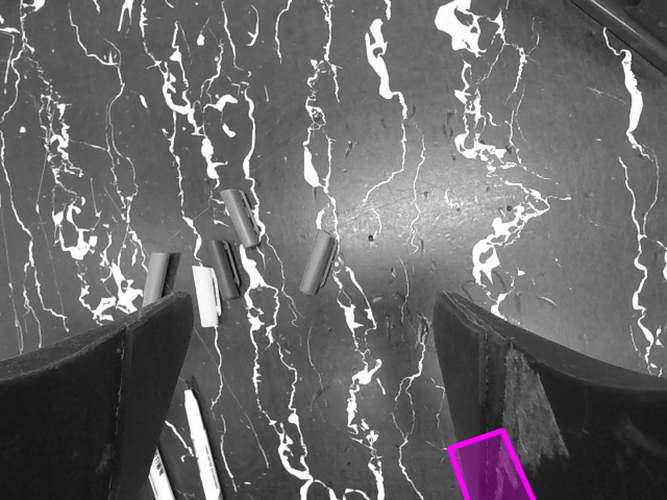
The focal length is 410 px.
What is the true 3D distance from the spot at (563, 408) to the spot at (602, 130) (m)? around 0.233 m
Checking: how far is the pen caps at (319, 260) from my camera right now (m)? around 0.260 m
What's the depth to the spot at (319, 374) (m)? around 0.271 m
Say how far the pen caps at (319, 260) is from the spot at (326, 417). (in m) around 0.104 m
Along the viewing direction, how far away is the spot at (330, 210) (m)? around 0.269 m
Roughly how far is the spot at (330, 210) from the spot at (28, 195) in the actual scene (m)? around 0.232 m
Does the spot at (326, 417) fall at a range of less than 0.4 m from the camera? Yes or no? yes
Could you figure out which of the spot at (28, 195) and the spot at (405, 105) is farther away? the spot at (28, 195)
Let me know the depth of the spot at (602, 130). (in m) around 0.241 m
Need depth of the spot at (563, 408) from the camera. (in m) around 0.069 m
